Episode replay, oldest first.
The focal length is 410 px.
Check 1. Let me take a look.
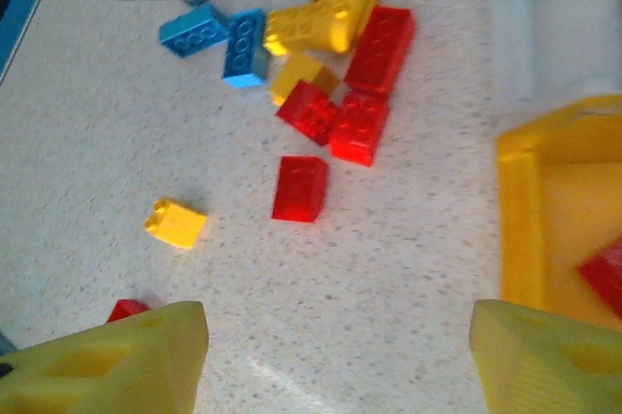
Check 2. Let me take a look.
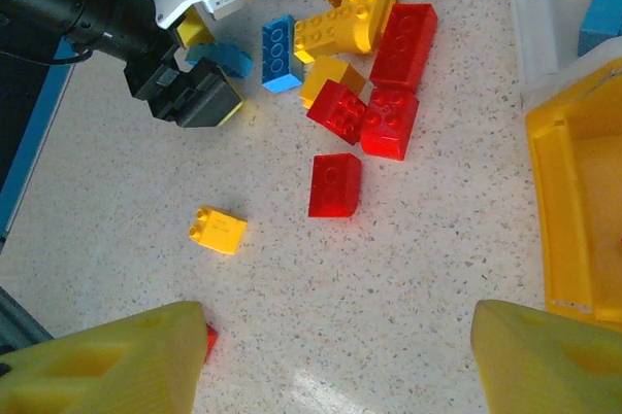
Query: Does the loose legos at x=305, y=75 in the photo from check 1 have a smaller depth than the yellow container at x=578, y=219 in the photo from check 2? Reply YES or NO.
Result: NO
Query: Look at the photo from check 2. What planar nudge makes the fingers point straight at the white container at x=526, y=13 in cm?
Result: Right by 11.5 cm, up by 5.1 cm
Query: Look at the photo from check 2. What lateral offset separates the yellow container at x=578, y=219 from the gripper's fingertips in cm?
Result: Right by 11.9 cm
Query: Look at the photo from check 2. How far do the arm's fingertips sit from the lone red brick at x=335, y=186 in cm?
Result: 20.3 cm
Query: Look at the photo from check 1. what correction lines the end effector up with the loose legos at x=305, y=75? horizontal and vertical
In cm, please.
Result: Left by 2.2 cm, up by 0.3 cm
